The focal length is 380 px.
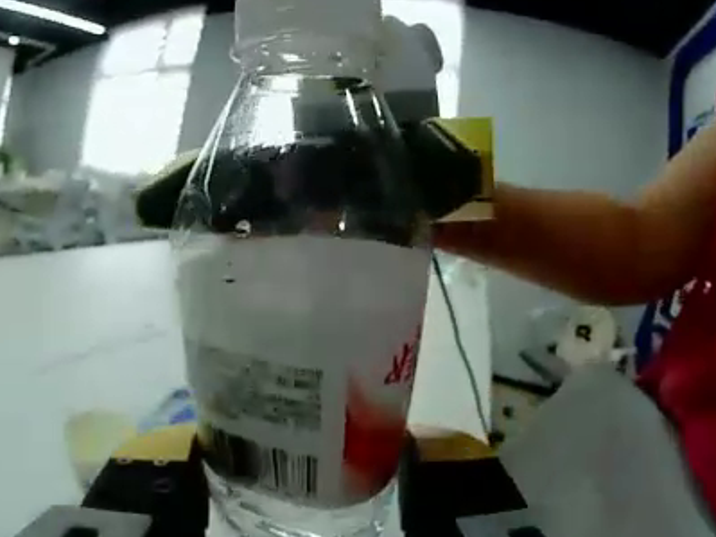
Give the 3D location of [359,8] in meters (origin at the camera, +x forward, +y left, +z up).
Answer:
(0.072, -0.003, 0.059)

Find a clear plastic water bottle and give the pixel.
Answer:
[291,331]

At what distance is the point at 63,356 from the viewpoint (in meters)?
0.424

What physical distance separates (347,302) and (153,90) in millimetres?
4084

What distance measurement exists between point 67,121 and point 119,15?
4.996ft

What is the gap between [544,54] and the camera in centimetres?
209.8

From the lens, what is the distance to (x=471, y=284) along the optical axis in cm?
166.8

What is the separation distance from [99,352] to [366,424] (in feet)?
1.849

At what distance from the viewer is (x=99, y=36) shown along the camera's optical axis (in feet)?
10.749

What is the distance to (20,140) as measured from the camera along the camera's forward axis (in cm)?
382.6

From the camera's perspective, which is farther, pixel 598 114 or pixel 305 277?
pixel 598 114

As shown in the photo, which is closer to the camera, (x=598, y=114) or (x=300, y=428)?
(x=300, y=428)

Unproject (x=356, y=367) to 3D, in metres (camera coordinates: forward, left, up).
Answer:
(0.072, 0.000, -0.019)

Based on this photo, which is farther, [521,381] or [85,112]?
[85,112]

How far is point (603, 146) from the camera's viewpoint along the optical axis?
6.777 ft

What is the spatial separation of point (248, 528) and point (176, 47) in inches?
161.64

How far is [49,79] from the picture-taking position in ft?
11.624

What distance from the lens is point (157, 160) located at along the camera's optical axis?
10.426 feet
